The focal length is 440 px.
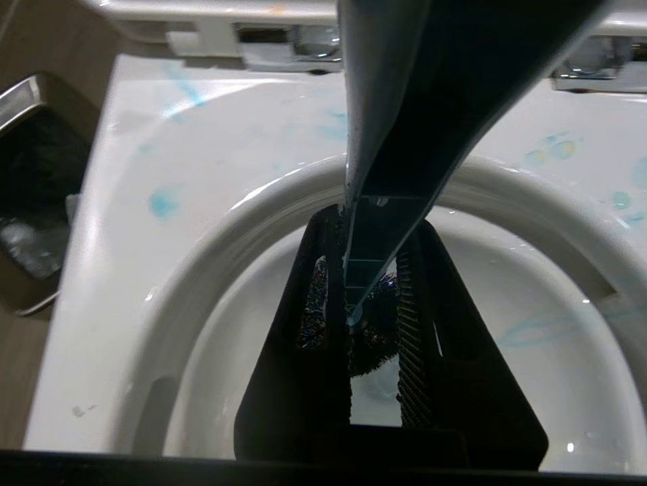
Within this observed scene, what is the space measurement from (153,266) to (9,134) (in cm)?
34.1

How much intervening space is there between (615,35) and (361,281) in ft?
0.640

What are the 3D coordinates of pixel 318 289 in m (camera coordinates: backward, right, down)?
(-0.101, -0.001, 0.011)

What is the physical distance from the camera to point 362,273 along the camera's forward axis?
106 mm

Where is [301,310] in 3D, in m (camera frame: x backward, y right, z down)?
(-0.093, -0.005, 0.014)

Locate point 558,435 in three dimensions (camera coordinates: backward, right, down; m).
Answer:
(-0.291, 0.160, 0.131)

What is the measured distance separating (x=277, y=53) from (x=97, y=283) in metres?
0.163

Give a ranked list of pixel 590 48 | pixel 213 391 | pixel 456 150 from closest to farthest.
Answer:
pixel 456 150 → pixel 590 48 → pixel 213 391

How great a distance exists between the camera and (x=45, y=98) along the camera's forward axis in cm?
43.6

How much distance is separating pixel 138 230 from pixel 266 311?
0.363 feet

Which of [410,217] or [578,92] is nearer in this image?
[410,217]

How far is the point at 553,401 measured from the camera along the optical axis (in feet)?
0.973

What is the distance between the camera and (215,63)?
265 millimetres

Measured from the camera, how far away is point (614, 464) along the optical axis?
0.255 metres

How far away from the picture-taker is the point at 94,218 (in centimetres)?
24.8

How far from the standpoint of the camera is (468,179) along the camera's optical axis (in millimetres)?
248

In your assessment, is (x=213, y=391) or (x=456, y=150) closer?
(x=456, y=150)

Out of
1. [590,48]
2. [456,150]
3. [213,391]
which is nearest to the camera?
[456,150]

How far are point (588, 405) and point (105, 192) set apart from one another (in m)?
0.327

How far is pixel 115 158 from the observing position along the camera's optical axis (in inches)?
10.13

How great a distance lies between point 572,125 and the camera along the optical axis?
22.9 centimetres

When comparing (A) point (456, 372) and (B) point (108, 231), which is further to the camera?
(B) point (108, 231)

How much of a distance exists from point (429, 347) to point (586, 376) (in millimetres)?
252
